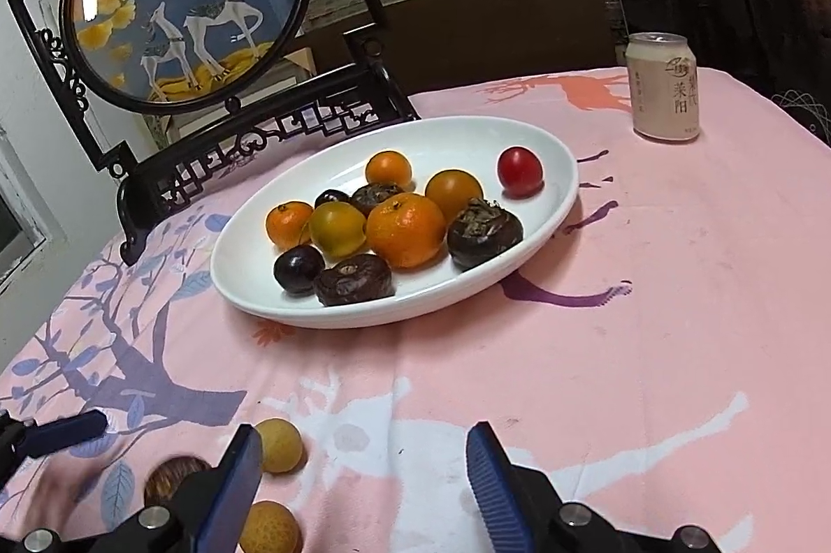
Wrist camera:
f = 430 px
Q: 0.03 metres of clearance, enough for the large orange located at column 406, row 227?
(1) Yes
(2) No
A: 2
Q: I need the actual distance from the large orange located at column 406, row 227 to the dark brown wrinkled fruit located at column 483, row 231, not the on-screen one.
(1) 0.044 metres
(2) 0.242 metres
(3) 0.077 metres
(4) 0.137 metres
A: 1
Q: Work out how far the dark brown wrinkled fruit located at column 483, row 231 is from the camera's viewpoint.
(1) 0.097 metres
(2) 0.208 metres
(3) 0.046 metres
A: 2
